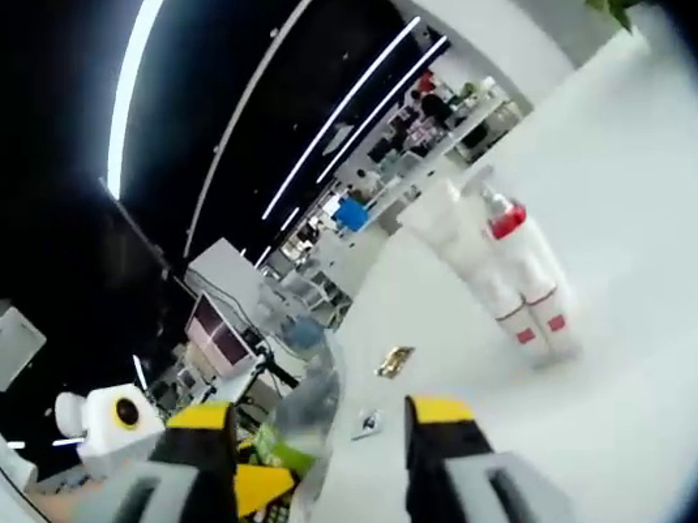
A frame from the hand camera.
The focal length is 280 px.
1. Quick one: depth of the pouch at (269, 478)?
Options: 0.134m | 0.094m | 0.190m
0.094m
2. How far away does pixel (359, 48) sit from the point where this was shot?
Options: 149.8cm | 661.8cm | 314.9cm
314.9cm
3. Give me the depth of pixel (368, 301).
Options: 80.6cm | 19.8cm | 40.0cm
80.6cm
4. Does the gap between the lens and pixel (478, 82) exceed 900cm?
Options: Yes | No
No
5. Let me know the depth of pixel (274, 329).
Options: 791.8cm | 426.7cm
426.7cm
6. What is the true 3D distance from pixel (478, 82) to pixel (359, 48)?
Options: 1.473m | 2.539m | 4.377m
2.539m
